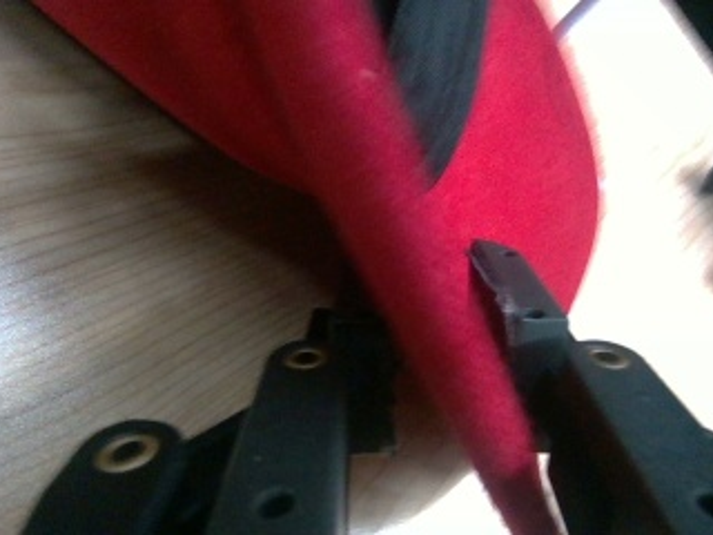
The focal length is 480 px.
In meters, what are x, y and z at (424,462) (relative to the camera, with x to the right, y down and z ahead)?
(0.015, 0.044, 0.108)

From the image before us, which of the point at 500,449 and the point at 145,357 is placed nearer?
the point at 500,449

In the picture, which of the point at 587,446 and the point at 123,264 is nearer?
the point at 587,446

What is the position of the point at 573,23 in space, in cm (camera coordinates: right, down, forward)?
(13.9, -15.6, 30.0)

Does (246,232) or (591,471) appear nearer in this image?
(591,471)

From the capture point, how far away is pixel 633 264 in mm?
221

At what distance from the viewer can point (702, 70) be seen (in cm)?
41.9

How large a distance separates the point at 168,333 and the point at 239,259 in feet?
0.086

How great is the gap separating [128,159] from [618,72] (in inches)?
12.26

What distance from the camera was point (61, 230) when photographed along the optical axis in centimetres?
10.5

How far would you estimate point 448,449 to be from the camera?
0.115m

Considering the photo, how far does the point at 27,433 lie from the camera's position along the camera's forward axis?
8.7cm

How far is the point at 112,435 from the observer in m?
0.062

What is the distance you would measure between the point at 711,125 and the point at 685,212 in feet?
0.502

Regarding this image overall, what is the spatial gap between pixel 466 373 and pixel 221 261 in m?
0.071

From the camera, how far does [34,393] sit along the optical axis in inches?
3.55

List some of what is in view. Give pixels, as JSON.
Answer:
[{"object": "red cap", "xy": [513, 143]}]

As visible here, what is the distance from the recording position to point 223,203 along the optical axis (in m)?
0.128
